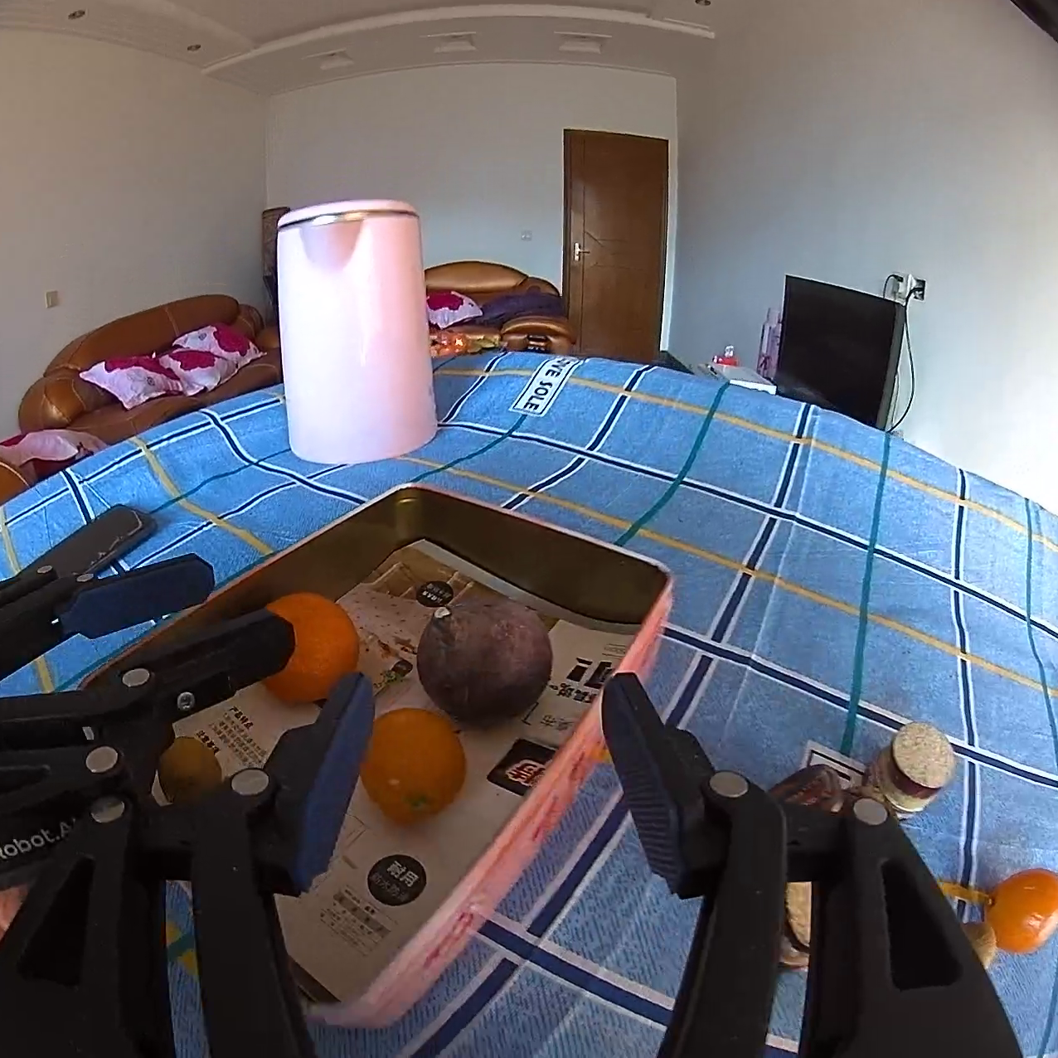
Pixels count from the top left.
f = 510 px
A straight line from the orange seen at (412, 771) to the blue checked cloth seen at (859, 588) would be 0.28 m long.
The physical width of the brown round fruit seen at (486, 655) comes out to 0.05 m.
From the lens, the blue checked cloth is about 0.25 m away.
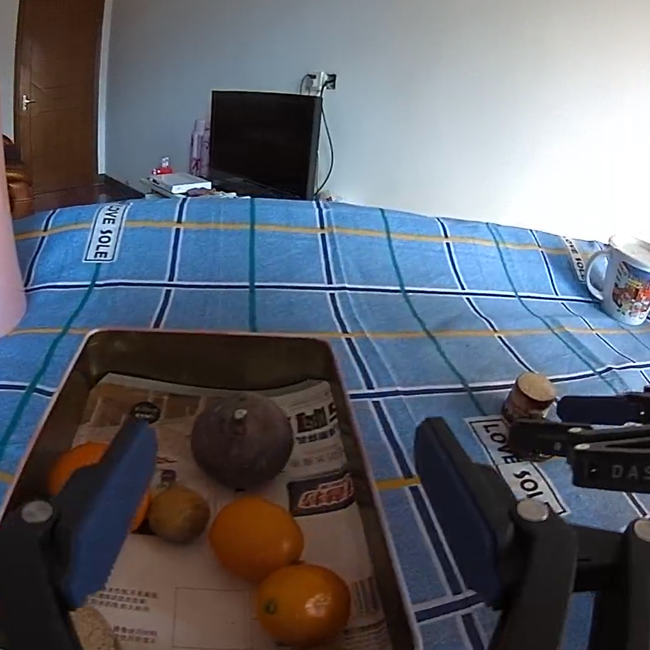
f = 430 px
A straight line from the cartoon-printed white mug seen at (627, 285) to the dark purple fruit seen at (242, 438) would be 0.52 m long.
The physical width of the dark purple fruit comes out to 0.05 m.
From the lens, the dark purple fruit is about 0.19 m away.
